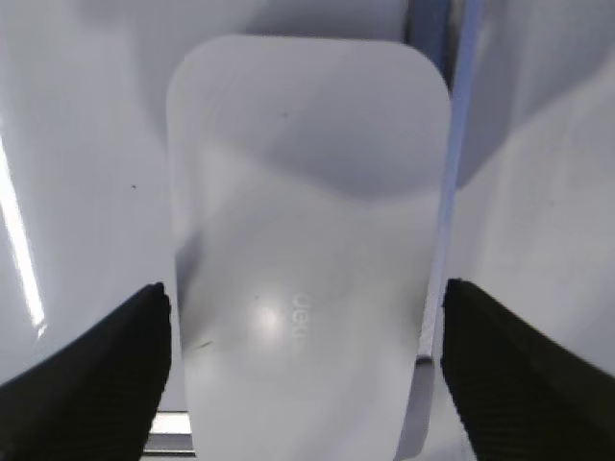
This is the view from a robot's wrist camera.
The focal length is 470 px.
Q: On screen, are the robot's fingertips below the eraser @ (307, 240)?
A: yes
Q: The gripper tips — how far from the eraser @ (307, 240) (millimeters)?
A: 23 millimeters
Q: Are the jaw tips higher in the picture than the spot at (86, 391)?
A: yes
